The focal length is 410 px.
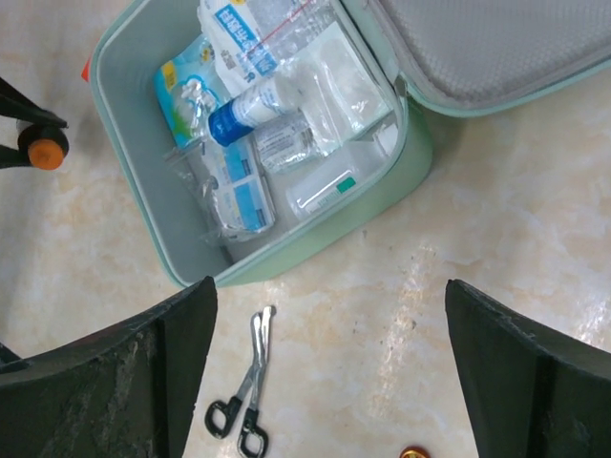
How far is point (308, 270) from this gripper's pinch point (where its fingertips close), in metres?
0.22

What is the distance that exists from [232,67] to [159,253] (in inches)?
6.76

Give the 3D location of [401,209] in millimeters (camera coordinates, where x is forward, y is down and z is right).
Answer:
(333, -16, 79)

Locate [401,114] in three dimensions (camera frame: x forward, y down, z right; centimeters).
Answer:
(25.2, -7.1, 6.0)

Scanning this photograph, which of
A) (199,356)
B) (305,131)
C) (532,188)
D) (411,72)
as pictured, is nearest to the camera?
(199,356)

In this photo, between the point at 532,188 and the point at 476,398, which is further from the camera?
the point at 532,188

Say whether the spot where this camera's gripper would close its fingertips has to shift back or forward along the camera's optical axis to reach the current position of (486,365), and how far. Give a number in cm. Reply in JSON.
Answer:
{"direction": "back", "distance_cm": 4.3}

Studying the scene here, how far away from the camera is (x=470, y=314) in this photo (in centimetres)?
11.8

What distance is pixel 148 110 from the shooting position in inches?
16.53

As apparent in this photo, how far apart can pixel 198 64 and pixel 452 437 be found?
0.39 m

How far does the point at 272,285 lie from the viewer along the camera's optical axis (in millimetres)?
389

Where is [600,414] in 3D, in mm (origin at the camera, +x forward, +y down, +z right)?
(59, 28, 45)

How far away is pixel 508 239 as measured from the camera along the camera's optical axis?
0.961 ft

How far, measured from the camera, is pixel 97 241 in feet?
1.66

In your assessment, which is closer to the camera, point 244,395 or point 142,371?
point 142,371

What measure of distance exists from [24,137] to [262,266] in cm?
33.4

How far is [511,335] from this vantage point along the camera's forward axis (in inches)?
3.55

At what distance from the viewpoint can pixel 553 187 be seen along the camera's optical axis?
11.02 inches

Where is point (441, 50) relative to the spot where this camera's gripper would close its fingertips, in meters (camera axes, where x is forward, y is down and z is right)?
(0.090, -0.128, 0.072)

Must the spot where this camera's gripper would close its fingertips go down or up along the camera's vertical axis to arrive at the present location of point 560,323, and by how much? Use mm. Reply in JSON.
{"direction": "down", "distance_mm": 46}

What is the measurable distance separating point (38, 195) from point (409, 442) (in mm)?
539

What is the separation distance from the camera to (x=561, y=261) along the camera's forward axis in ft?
0.90

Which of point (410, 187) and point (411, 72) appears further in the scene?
point (410, 187)

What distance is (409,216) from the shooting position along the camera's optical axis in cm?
32.9

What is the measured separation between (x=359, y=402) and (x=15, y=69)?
0.63 meters

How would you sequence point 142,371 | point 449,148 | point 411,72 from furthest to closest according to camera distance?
point 449,148 > point 411,72 > point 142,371

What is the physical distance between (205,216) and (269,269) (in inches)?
3.71
